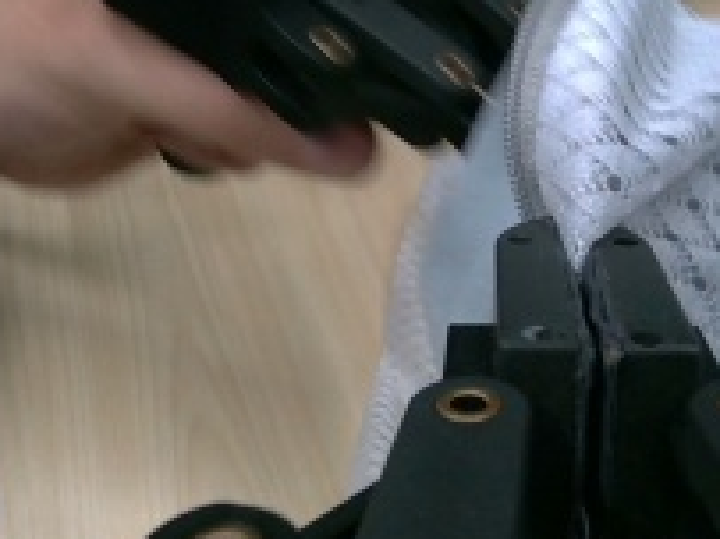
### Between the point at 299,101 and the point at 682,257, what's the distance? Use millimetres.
It comes to 75 mm.

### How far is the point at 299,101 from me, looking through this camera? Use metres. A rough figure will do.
About 0.15 m from the camera.

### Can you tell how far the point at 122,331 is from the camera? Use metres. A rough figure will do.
About 0.32 m.

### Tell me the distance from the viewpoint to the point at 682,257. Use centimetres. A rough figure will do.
The camera is 12 cm from the point at 682,257.

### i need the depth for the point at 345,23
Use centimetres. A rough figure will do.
14 cm, roughly.

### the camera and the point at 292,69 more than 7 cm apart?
yes

